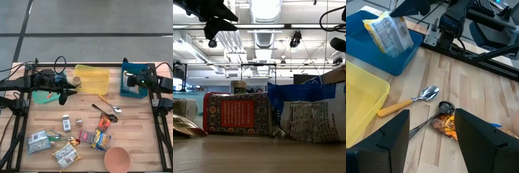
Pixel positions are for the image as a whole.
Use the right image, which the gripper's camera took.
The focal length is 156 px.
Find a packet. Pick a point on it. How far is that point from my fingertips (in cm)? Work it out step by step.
Where the fingertips would meet: pixel (432, 115), depth ≈ 11.0 cm
Packet: pixel (389, 32), depth ≈ 42.6 cm
Forward = object depth - fingertip depth = 42.6 - 11.0 = 31.6 cm
Right of the fingertips ≈ -9.1 cm
Down from the fingertips ≈ -17.0 cm
Straight-line distance = √(forward² + right² + down²) = √(31.6² + (-9.1)² + (-17.0)²) = 37.0 cm
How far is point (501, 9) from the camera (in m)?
1.003
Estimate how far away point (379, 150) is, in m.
0.054
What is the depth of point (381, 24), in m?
0.409
